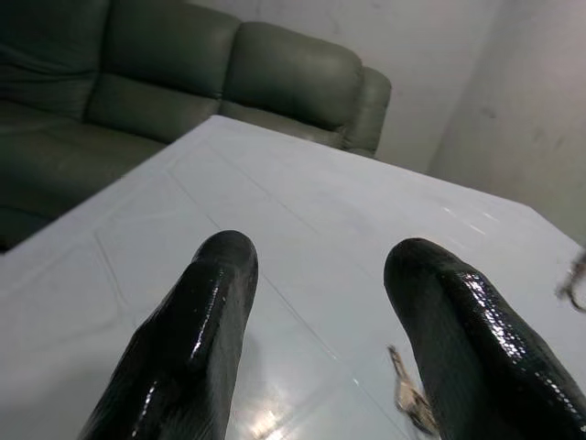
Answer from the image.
distance the surface at (329, 351) and the surface at (122, 189)
In inches, please. No need to be exact.
Answer:
11 inches
distance the surface at (276, 183) and the surface at (119, 207)
In inches, please. No need to be exact.
Answer:
9 inches
distance the surface at (105, 333) and the surface at (352, 221)
In inches, please. No need to be exact.
Answer:
13 inches
how far away is the surface at (105, 333) from the camera in this shot
In inches, please. No need to be exact.
Answer:
9 inches
The surface at (352, 221) or the surface at (329, 351), which one's closer?
Answer:
The surface at (329, 351)
Which is closest to the camera between the surface at (276, 183) and the surface at (309, 257)?
Answer:
The surface at (309, 257)
